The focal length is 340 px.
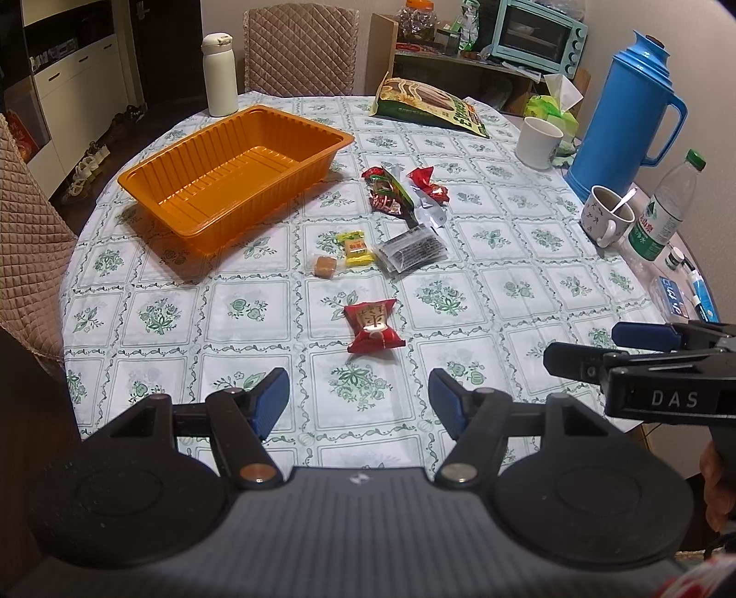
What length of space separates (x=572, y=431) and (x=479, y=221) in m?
0.413

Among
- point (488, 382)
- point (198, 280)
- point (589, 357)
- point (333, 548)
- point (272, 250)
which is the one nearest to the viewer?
point (333, 548)

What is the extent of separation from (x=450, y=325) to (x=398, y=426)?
0.392ft

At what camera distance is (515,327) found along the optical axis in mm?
341

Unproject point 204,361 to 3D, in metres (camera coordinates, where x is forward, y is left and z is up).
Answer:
(0.291, 0.144, -0.065)

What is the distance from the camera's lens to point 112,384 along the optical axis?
263 mm

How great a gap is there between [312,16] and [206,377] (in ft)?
4.207

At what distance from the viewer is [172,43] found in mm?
2056

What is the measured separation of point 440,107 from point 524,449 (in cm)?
65.9

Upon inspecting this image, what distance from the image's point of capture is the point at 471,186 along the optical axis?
50.4 cm

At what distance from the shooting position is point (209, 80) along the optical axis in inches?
22.18

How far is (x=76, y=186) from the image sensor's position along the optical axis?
156.9 cm

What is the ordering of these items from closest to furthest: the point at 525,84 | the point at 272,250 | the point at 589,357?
the point at 589,357, the point at 272,250, the point at 525,84

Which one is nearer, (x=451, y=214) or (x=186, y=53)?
(x=451, y=214)

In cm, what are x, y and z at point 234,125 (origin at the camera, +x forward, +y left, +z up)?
(48.1, 20.0, 26.5)

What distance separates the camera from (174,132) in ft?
1.901

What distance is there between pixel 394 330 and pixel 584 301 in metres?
0.261

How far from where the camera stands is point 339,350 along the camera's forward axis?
0.313 m

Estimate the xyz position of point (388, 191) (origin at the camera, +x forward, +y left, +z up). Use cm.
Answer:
(44.7, -3.9, 13.3)

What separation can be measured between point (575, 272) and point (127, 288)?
22.61 inches

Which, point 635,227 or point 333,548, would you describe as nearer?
point 333,548

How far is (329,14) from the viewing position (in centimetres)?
95.5
